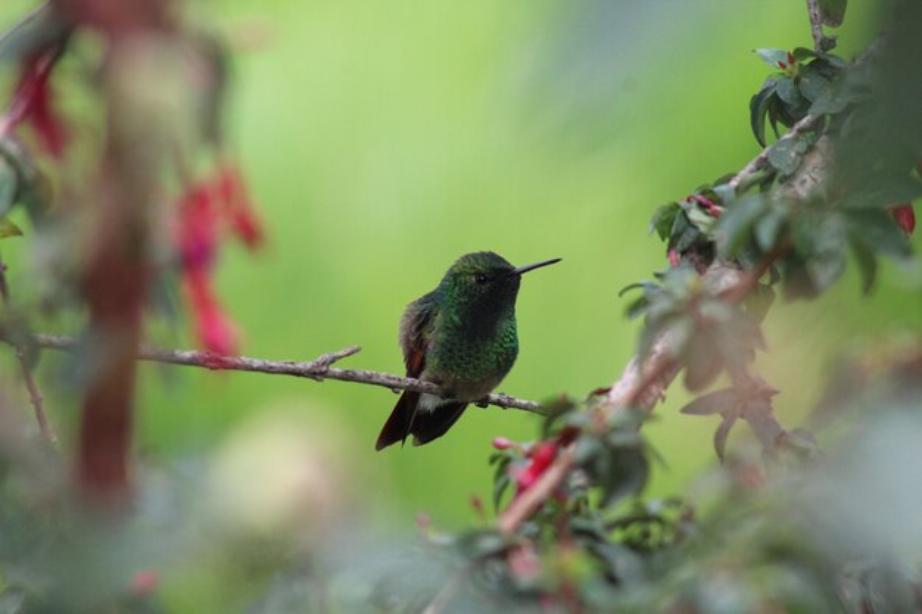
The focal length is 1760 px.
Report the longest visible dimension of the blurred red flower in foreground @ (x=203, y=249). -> 1.9 inches
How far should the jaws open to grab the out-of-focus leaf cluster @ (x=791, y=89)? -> 1.2 inches
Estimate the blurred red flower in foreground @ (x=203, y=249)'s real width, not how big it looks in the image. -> 0.8 inches
